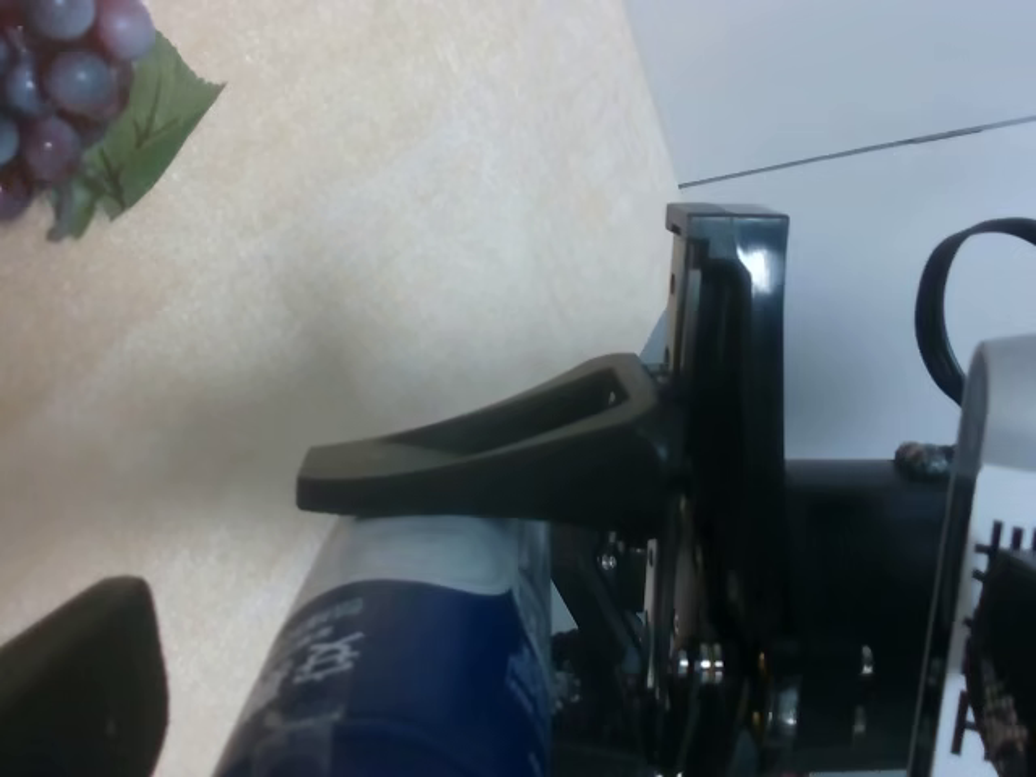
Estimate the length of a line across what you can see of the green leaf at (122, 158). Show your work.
Real size ≈ 6.3 cm
Opposite edges: (68, 235), (187, 67)
Size in pixels = sqrt((187 - 68)^2 + (235 - 67)^2) = 206 px
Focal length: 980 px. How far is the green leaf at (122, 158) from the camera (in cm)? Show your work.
Distance from the camera = focal length * real size / size in pixels = 980 * 6.3 / 206 = 30.0 cm
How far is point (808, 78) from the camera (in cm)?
63.2
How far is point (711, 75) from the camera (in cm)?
65.6
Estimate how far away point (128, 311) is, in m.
0.322
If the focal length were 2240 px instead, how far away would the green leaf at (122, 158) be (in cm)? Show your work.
Distance from the camera = focal length * real size / size in pixels = 2240 * 6.3 / 206 = 68.5 cm
